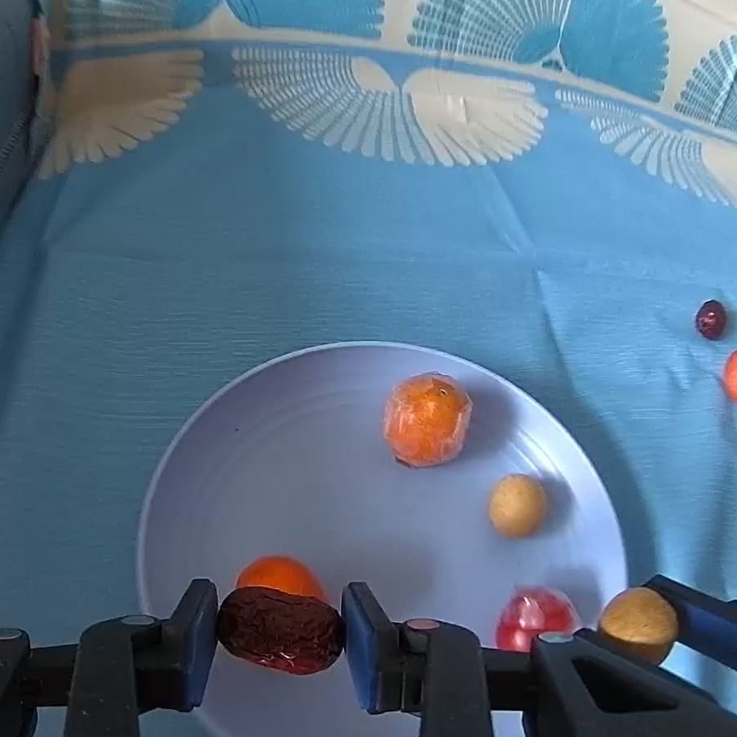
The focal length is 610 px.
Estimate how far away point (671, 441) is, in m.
0.271
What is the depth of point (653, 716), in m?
0.063
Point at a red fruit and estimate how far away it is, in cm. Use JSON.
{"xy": [536, 611], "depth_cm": 20.5}
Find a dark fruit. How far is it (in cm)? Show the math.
Location: (266, 626)
Endpoints: (271, 668), (289, 594)
Size in pixels = √((289 - 271)² + (668 - 594)²) = 76 px
Actual size ≈ 1.7 cm
Distance = focal length · actual size / size in pixels = 610 · 1.7 / 76 = 13.6 cm
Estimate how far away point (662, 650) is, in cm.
13.2
